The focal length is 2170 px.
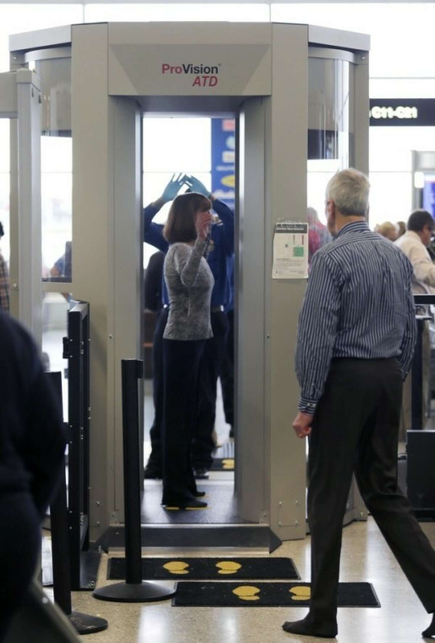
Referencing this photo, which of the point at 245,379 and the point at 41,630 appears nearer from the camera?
the point at 41,630

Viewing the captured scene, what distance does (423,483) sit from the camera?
10.3m

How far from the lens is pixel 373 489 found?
7.55 meters

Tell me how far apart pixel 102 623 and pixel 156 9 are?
13.2m

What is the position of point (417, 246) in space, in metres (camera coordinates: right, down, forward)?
(1.42, -0.53, 15.37)

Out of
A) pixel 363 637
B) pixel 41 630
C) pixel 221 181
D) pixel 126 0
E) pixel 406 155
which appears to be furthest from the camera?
pixel 406 155

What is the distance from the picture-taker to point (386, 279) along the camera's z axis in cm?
748

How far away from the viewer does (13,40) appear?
10.8 m

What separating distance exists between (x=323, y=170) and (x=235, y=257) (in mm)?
746

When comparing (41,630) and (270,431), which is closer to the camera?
(41,630)

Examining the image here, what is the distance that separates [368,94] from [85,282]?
1890 mm

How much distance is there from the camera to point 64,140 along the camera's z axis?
34.6ft

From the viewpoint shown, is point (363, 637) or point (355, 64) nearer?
point (363, 637)

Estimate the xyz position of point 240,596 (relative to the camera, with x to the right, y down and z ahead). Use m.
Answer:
(0.09, 1.09, 8.59)

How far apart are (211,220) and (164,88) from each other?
135 centimetres

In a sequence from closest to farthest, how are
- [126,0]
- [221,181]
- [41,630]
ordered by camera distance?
[41,630] < [221,181] < [126,0]

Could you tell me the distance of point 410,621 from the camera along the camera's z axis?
798cm

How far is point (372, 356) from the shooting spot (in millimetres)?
7418

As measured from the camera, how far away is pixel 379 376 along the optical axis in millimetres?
7406

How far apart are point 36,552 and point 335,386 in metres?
3.50

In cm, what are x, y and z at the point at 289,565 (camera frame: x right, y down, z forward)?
(31, 106, 948)

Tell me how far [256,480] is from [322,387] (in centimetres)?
312

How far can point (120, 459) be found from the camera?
33.6 ft
